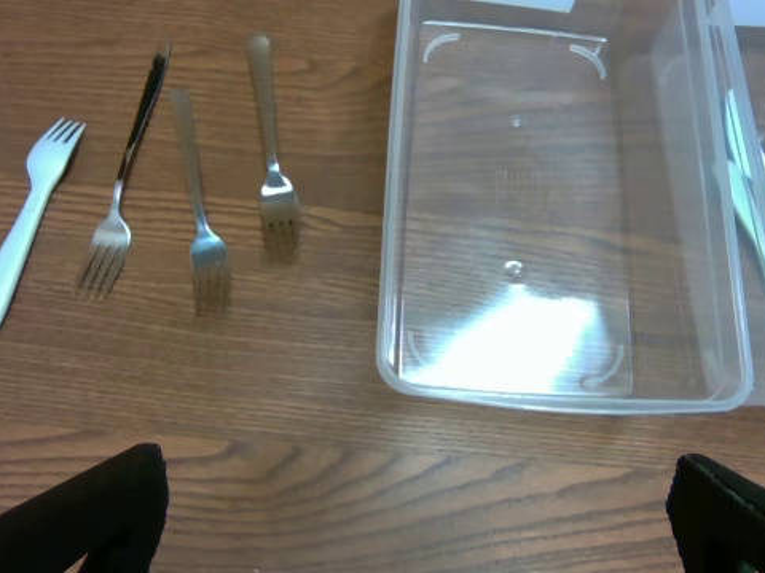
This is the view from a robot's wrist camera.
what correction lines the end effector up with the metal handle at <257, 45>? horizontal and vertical Left: 126 millimeters, then up: 66 millimeters.
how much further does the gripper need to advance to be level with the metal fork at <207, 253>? 248 millimeters.
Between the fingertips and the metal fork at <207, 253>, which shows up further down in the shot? The fingertips.
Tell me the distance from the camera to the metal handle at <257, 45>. 396 millimeters.
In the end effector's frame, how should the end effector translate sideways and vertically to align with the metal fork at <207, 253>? Left: 142 millimeters, then down: 59 millimeters.
